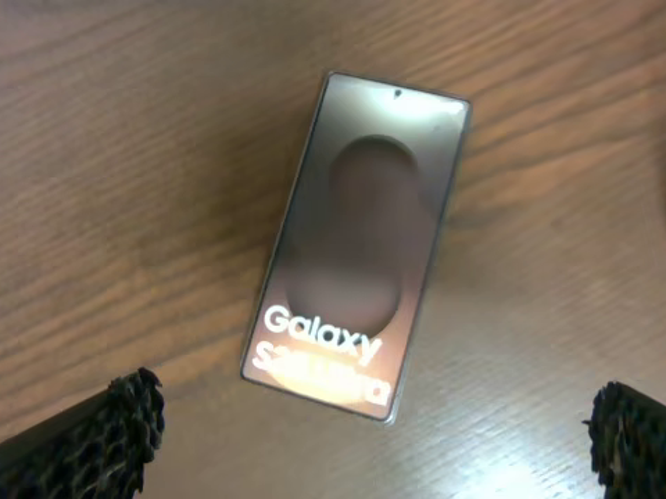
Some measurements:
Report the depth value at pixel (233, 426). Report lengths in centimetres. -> Pixel (233, 426) sits about 22.7 centimetres away.
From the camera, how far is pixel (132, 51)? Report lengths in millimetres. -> Around 264 millimetres.
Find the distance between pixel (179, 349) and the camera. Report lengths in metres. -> Close to 0.236 metres.
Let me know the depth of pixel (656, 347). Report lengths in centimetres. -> 20.0 centimetres.
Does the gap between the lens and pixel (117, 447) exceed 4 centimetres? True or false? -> True
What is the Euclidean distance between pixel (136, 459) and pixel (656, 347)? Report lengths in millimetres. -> Around 221 millimetres.
